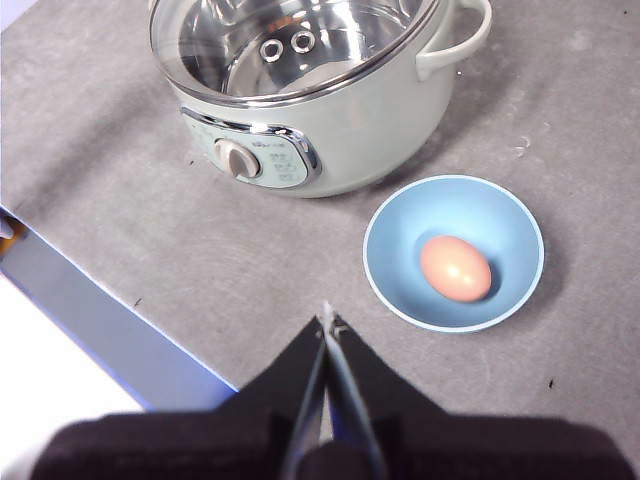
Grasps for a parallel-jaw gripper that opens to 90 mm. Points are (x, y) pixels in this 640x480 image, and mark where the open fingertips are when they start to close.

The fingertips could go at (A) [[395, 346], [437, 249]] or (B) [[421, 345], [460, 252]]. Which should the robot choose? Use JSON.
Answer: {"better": "A", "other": "slips"}

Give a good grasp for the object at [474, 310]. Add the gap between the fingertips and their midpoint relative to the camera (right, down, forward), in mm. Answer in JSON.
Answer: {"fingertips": [[355, 261], [444, 264]], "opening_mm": 68, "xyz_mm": [55, 19, 349]}

